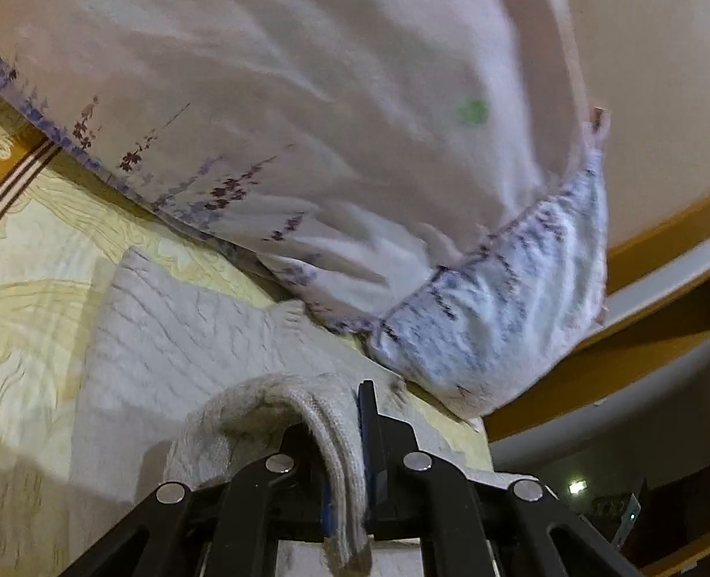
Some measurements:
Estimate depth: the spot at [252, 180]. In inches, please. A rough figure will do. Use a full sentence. From the lens, the spot at [252, 180] is about 8 in away.
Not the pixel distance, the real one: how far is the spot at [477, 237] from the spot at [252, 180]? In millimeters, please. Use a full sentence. Measured point to point, the spot at [477, 237] and the spot at [252, 180] are 220 mm apart.
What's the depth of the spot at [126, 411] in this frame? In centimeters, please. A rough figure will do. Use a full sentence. The estimated depth of the spot at [126, 411] from the camera is 13 cm.
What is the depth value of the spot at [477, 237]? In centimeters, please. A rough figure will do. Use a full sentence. The distance from the camera to the spot at [477, 237] is 33 cm.
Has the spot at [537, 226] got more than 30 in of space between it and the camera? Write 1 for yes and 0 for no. 0
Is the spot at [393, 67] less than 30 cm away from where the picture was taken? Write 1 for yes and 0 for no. 1
